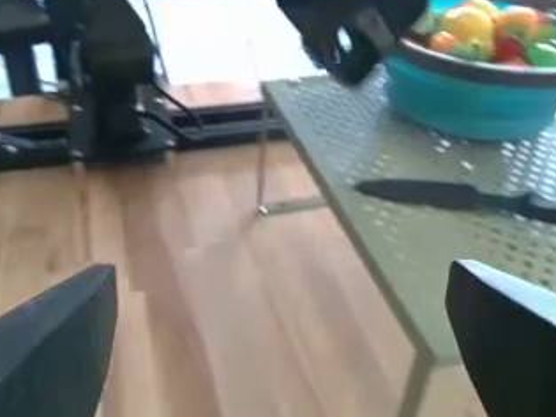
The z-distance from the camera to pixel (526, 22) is 0.443 m.
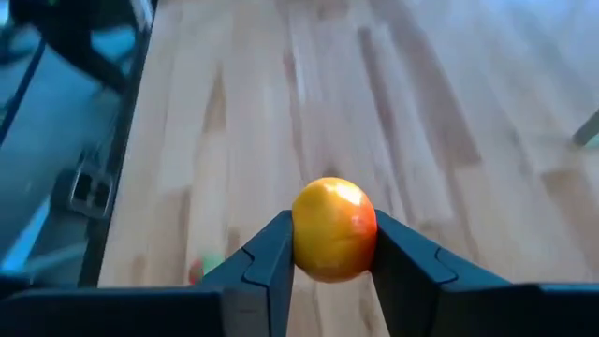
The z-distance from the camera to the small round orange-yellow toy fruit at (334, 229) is 0.088 m.
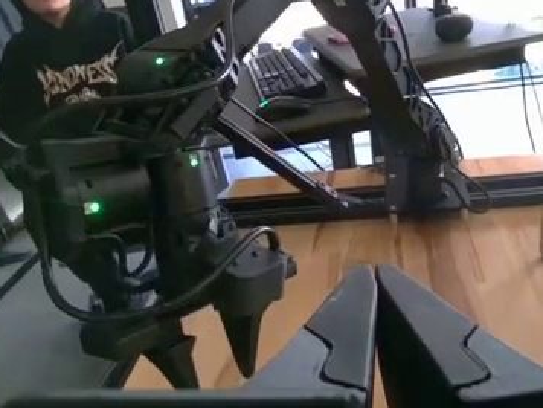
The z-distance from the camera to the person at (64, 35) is 1.487 m.
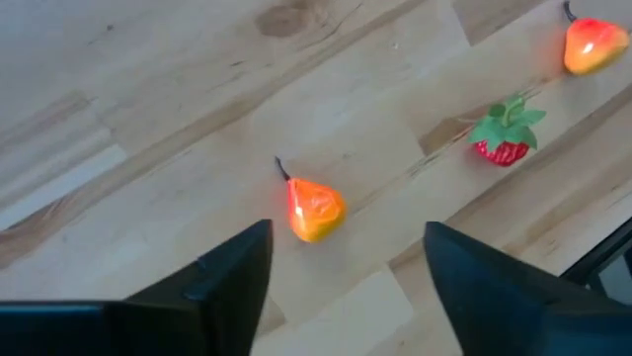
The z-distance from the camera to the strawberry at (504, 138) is 0.189 m.
